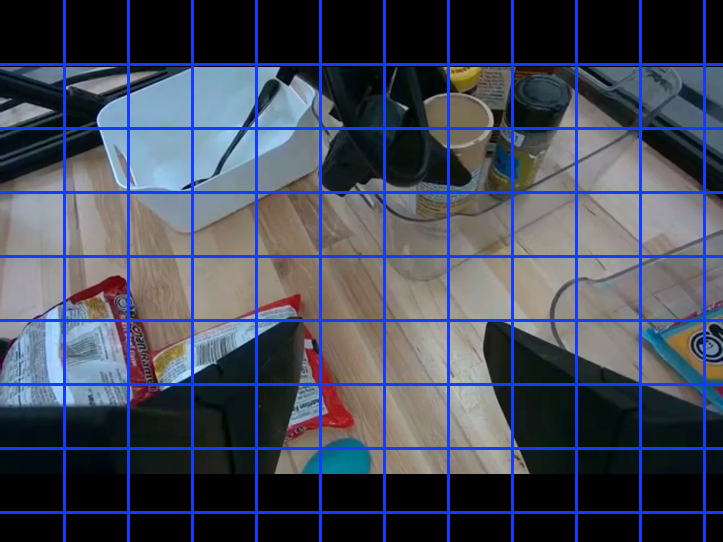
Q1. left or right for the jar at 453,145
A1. Right.

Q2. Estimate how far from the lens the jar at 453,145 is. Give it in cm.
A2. Approximately 25.2 centimetres.

